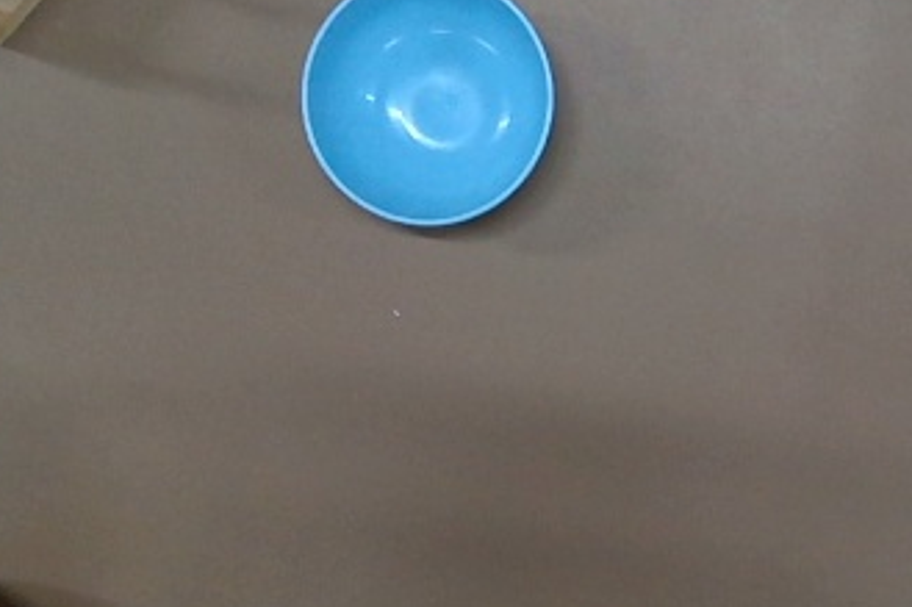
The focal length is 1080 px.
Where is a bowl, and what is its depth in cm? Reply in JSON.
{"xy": [428, 84], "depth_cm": 59.9}
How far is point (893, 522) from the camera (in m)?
0.618
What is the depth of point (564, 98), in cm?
60.9
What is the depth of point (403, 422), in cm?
63.2
